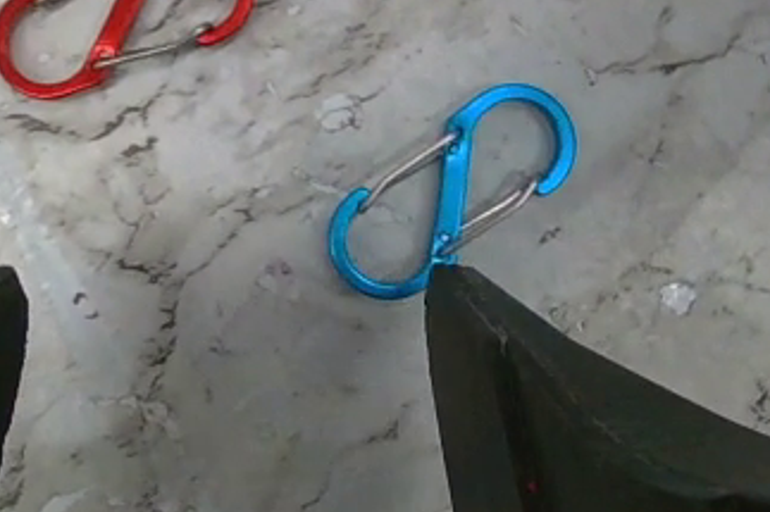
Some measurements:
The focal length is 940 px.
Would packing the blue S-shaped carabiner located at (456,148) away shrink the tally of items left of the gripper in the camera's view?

no

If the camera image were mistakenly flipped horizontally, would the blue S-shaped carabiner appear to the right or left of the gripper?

left

